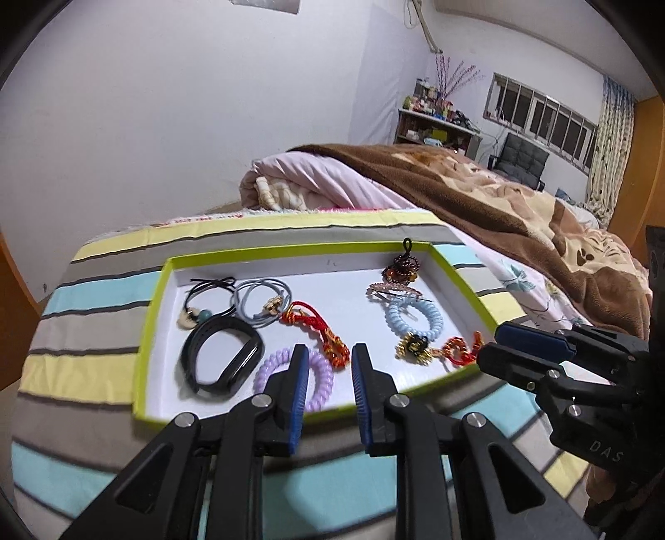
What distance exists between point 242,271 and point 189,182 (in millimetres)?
1064

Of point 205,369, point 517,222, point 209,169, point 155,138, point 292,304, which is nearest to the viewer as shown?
point 205,369

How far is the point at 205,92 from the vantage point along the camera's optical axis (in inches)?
30.55

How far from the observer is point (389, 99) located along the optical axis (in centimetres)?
168.3

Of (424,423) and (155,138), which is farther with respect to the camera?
(155,138)

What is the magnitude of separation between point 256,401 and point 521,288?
489mm

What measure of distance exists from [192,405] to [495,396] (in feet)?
0.784

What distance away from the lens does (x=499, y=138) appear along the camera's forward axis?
5.572 feet

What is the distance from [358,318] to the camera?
0.727ft

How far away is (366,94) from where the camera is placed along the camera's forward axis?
58.21 inches

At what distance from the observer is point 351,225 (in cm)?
34.3

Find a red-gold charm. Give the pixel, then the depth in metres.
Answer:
(456, 349), 0.201 metres

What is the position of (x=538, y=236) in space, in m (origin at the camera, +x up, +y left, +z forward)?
(0.141, -0.606, 0.548)

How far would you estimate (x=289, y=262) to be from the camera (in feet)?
0.799

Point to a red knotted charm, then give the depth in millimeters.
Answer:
(321,328), 198 millimeters

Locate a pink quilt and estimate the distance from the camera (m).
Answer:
(324, 178), 0.523 m

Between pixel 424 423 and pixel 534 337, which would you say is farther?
pixel 534 337

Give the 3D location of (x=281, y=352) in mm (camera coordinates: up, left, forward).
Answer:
(-48, 34, 178)

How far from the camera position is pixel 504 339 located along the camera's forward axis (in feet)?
0.457

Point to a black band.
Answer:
[224, 353]

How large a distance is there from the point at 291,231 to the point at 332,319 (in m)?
0.144

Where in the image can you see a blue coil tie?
[413,317]

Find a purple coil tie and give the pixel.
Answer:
(321,369)
